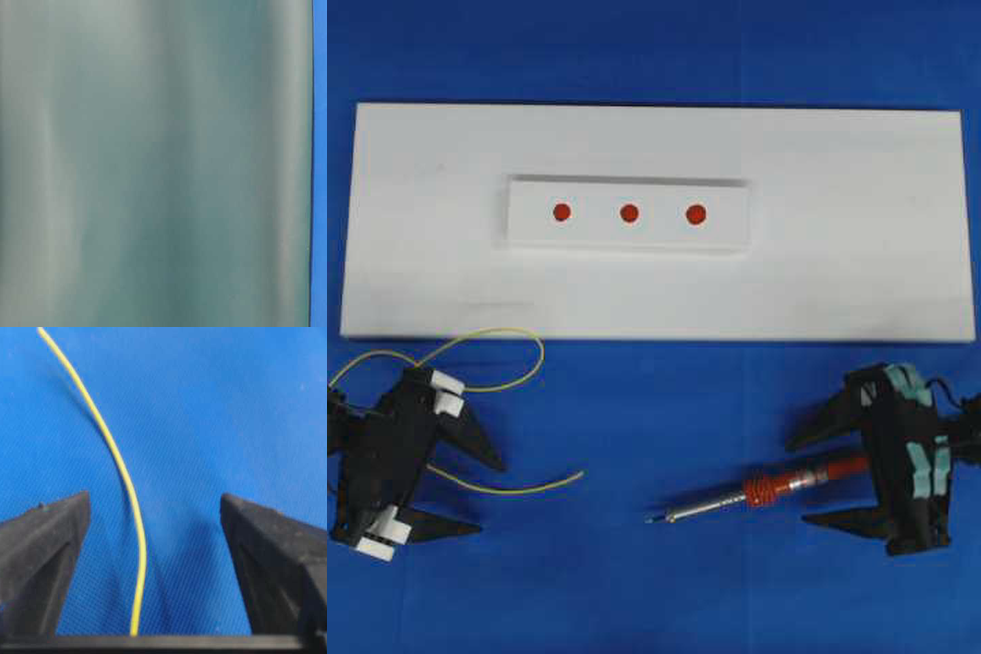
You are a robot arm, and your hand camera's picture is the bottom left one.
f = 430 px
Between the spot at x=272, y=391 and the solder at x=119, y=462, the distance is 8.1 centimetres.
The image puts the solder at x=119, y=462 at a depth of 16.9 centimetres.
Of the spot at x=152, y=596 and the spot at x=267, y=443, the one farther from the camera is the spot at x=267, y=443.
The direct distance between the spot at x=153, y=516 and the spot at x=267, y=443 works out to 6.2 centimetres.
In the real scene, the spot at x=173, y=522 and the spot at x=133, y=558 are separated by 2.1 centimetres, point to point.
